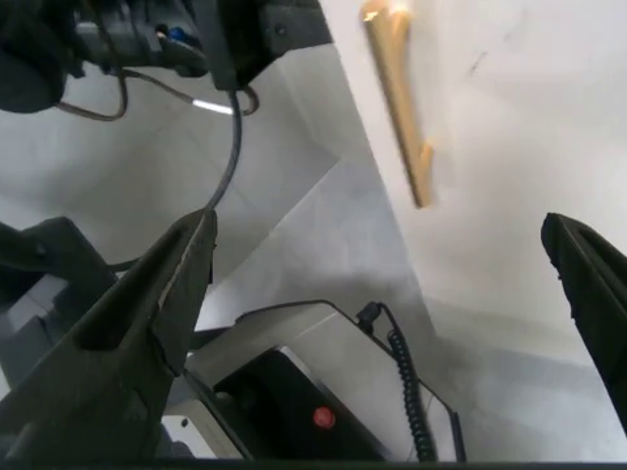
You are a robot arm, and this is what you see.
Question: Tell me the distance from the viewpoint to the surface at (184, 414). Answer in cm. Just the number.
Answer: 42.4

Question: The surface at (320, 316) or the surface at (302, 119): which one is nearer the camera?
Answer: surface at (320, 316)

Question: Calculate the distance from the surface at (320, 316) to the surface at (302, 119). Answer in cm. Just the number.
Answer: 38.3

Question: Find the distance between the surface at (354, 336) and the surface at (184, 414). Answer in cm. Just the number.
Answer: 25.3

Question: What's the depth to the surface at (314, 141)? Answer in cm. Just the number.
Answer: 87.2

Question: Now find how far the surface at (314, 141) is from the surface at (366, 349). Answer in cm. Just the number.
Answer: 45.5

